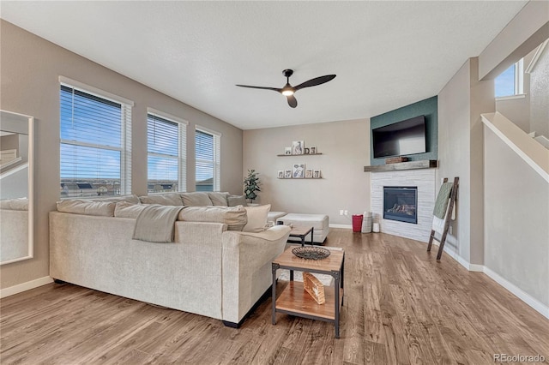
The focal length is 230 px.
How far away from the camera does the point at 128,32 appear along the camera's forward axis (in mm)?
2367

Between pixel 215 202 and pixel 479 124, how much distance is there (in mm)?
4309

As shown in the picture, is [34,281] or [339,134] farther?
[339,134]

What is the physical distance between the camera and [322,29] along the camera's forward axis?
7.55 feet

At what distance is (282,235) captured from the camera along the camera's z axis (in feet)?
7.39

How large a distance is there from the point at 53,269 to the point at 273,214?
3333 mm

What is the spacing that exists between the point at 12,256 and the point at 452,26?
16.1 ft

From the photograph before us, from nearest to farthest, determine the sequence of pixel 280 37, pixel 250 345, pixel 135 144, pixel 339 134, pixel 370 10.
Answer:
pixel 250 345 → pixel 370 10 → pixel 280 37 → pixel 135 144 → pixel 339 134

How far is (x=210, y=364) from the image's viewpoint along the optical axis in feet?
4.58

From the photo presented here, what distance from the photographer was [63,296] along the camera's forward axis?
226 cm

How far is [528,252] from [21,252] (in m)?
4.92

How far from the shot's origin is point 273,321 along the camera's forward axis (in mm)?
1786

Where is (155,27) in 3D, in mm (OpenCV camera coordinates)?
(-1184, -1543, 2285)

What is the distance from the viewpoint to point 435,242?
4.04m

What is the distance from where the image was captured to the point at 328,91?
3867 mm

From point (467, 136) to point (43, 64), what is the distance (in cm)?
510

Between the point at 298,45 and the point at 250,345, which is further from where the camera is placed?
the point at 298,45

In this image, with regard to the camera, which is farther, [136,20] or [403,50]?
[403,50]

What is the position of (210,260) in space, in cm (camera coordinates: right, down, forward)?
(-49, 61, 177)

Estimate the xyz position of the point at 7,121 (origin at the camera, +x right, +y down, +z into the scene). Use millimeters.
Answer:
(-2613, -600, 2242)

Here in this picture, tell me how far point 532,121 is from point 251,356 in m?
5.18

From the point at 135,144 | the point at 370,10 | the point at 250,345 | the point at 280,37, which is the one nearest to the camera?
the point at 250,345

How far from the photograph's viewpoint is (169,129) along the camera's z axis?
13.9 ft
